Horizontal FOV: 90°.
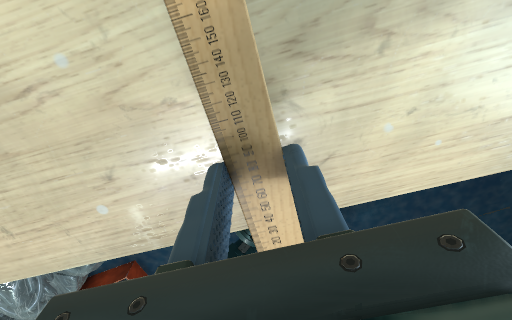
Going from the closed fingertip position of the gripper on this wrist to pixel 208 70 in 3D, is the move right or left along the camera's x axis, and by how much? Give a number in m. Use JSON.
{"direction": "left", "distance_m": 0.024}

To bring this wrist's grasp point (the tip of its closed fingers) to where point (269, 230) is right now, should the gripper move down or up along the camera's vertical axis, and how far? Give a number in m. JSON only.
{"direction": "down", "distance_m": 0.042}

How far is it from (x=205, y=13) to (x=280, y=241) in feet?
0.461

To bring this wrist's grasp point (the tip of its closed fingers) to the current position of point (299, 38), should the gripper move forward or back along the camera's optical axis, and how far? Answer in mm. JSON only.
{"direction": "forward", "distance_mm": 26}

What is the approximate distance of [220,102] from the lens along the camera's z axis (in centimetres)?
13.1

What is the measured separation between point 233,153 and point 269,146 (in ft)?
0.067

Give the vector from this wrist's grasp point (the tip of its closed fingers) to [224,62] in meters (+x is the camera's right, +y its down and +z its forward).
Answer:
(-0.016, -0.051, -0.030)

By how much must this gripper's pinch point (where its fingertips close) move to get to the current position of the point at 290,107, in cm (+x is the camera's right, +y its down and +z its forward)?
(2.6, -4.6, 4.9)

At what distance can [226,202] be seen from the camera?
0.432ft

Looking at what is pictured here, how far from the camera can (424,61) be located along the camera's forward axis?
0.187 metres

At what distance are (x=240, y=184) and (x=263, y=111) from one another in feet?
0.153

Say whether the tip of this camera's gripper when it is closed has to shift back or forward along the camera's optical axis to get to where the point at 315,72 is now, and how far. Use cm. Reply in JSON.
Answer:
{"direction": "forward", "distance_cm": 3.7}

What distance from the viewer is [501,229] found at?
4.353 feet

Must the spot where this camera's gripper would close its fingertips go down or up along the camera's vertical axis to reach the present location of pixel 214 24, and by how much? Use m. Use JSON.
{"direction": "up", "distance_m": 0.065}

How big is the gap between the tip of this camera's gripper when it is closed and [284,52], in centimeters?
8.9

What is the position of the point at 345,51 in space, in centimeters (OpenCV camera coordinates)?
(6.4, -7.7, 18.3)

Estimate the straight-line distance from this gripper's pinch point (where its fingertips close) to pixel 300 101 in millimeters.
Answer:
76

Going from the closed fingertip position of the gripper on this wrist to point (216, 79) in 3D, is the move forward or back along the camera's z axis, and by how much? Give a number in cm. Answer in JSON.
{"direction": "back", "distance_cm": 2.7}

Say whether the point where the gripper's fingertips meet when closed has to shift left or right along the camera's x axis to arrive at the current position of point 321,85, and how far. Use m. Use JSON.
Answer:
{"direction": "right", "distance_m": 0.049}

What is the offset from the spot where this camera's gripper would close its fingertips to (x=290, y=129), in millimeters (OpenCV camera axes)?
(27, -30, 57)
